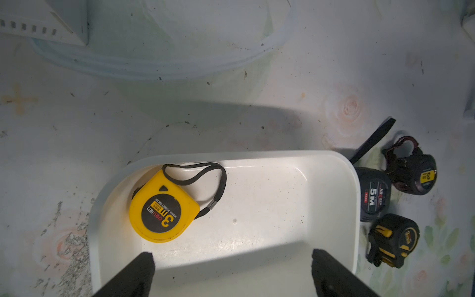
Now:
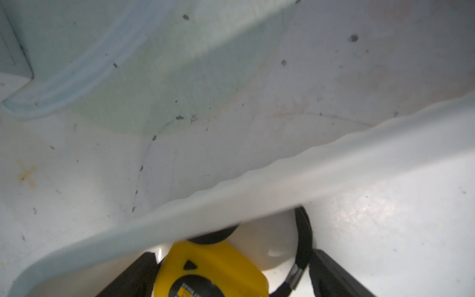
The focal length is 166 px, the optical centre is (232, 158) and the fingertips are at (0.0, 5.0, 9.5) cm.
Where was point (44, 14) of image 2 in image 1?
[122, 24]
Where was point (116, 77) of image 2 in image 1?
[157, 84]
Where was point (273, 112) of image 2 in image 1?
[231, 140]
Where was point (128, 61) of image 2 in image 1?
[169, 81]
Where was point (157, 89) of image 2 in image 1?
[180, 103]
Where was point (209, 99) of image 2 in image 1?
[205, 121]
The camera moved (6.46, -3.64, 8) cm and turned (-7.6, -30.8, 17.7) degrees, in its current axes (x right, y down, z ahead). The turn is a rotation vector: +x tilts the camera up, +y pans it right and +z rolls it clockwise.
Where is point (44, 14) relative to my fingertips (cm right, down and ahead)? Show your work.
Match in image 1: (122, 24)
Lens distortion: small
With the camera's turn undone = (122, 24) rotated by (7.6, 30.8, -17.7) degrees = (187, 44)
Parallax in x = 187 - 44 = 143 px
Pixels from centre = 187 - 232 = -45 px
Depth = (focal length * move right - pixels from centre * move ahead) / parallax = (166 * 6.46 - (-45) * 8) / 143 = (1072.36 - (-360)) / 143 = 1432.36 / 143 = 10.0 cm
Right of the camera ≈ -11.2 cm
Down from the camera ≈ -8.2 cm
Offset = (right, down, depth) - fingertips = (-11.2, -8.2, 10.0) - (0.0, 5.0, 9.5) = (-11.2, -13.2, 0.5) cm
Between the fingers? no
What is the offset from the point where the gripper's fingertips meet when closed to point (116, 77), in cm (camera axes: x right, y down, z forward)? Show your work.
Match in image 1: (157, 84)
Lens distortion: small
With the camera's turn undone = (157, 84) rotated by (7.6, 30.8, -17.7) degrees = (227, 79)
Parallax in x = 227 - 116 = 111 px
Pixels from centre = 227 - 232 = -5 px
Depth = (focal length * move right - pixels from centre * move ahead) / parallax = (166 * 6.46 - (-5) * 8) / 111 = (1072.36 - (-40)) / 111 = 1112.36 / 111 = 10.0 cm
Right of the camera ≈ -7.0 cm
Down from the camera ≈ -4.6 cm
Offset = (right, down, depth) - fingertips = (-7.0, -4.6, 10.0) - (0.0, 5.0, 9.5) = (-7.0, -9.6, 0.5) cm
Between the fingers? no
